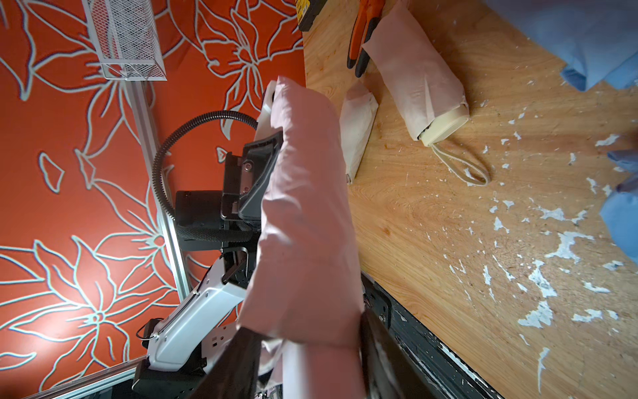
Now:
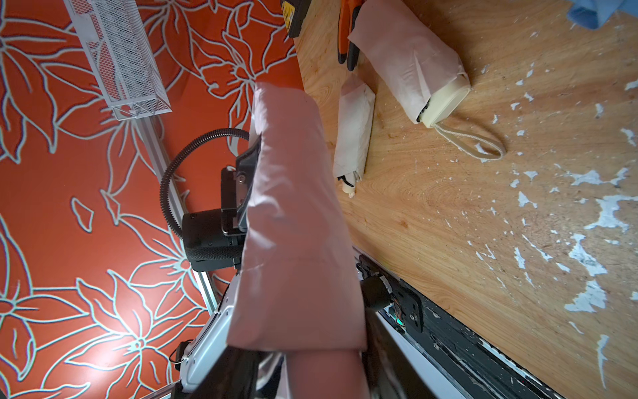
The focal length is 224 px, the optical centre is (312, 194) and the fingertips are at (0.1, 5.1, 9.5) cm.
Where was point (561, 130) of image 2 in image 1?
[539, 170]
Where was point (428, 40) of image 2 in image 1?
[439, 66]
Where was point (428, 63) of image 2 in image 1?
[436, 88]
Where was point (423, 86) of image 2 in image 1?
[429, 108]
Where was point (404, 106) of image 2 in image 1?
[408, 122]
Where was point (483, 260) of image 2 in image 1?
[455, 273]
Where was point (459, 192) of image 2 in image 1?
[442, 209]
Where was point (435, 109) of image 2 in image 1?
[435, 131]
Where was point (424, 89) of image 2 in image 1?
[429, 111]
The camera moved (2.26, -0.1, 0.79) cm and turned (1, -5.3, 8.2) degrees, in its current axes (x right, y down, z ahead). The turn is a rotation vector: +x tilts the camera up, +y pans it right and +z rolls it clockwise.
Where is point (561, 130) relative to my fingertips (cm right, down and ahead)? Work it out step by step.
In image 1: (539, 170)
Lens distortion: small
Without the rotation = (539, 170) rotated by (-1, 5.3, -8.2) degrees = (578, 135)
Disparity in x = 578 - 561 = 17 px
Pixels from centre = 578 - 312 = 266 px
Depth = (focal length * move right - pixels from centre * move ahead) / disparity = (224 * 2.26 - 266 * 0.79) / 17 = (506.24 - 210.14) / 17 = 296.1 / 17 = 17.4 cm
Right of the camera ~ 19.5 cm
Down from the camera ~ -4.6 cm
From the fingertips = (right, down, depth) - fingertips = (19.5, -4.6, 17.4) - (0.1, 5.1, 9.5) = (19.4, -9.7, 7.9) cm
Between the fingers? no
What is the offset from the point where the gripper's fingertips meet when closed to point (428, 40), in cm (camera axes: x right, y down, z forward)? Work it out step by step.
In image 1: (439, 66)
Lens distortion: small
Without the rotation = (439, 66) rotated by (-1, 5.3, -8.2) degrees = (446, 45)
Disparity in x = 446 - 428 = 18 px
Pixels from centre = 446 - 312 = 134 px
Depth = (focal length * move right - pixels from centre * move ahead) / disparity = (224 * 2.26 - 134 * 0.79) / 18 = (506.24 - 105.86) / 18 = 400.38 / 18 = 22.2 cm
Right of the camera ~ 11.6 cm
Down from the camera ~ -14.3 cm
From the fingertips = (right, down, depth) - fingertips = (11.6, -14.3, 22.2) - (0.1, 5.1, 9.5) = (11.5, -19.4, 12.7) cm
Between the fingers? no
